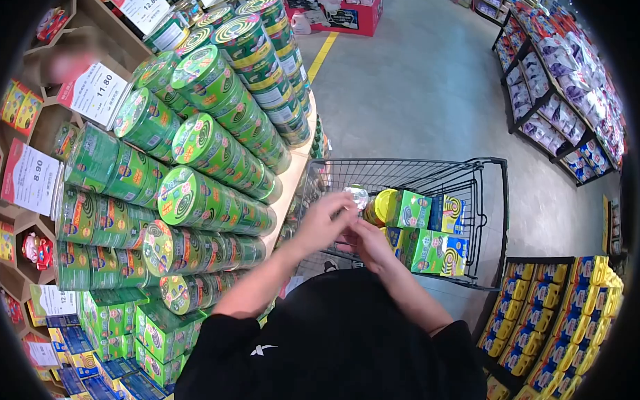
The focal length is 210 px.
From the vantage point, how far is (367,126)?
1.510 metres

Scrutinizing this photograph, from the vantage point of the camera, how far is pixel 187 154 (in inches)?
16.25

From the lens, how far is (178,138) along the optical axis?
0.422m

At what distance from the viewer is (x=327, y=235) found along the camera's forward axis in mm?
374

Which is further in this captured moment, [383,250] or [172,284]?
[172,284]

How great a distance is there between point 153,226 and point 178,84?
332mm

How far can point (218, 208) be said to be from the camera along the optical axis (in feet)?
1.514

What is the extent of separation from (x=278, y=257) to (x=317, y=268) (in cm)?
115.4

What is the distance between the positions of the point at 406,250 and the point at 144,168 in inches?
30.31

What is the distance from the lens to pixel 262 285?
0.362 m

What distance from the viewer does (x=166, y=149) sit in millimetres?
422

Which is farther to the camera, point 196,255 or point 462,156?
point 462,156

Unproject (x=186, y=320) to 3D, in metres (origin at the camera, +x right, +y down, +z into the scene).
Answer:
(-0.380, 0.347, 0.449)

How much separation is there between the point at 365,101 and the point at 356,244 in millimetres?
1419

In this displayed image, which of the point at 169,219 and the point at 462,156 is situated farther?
the point at 462,156

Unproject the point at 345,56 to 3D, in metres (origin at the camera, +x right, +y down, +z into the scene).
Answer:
(0.250, -1.323, 1.635)

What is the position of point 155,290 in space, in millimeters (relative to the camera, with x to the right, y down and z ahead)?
(-520, 287, 476)

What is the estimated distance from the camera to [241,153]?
0.553 metres

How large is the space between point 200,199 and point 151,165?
18.6cm

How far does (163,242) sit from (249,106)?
408 millimetres

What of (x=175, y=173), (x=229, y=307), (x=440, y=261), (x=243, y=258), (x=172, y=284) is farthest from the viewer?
(x=243, y=258)

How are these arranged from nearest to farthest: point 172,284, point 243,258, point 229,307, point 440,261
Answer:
point 229,307
point 172,284
point 440,261
point 243,258

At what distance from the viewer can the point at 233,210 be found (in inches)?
20.97
